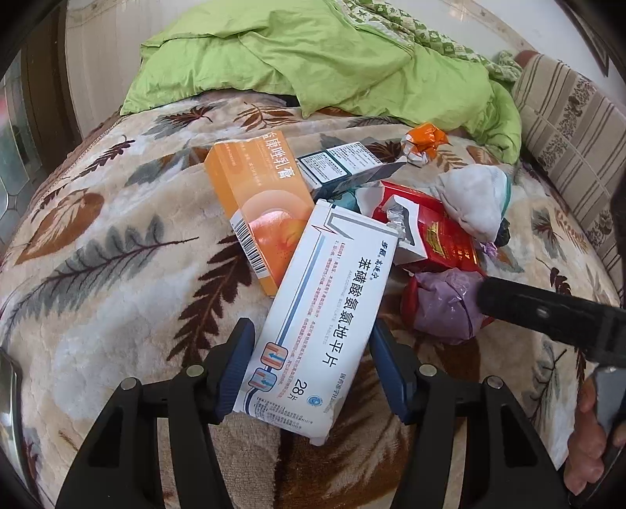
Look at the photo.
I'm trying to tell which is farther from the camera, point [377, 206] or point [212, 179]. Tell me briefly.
Point [377, 206], I'd say.
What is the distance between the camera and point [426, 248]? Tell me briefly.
Depth: 6.1 in.
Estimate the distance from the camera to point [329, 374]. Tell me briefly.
Maybe 3.9 in.
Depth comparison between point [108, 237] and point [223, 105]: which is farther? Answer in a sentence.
Point [223, 105] is further.
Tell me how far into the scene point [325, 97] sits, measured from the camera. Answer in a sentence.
That's 14.9 in.
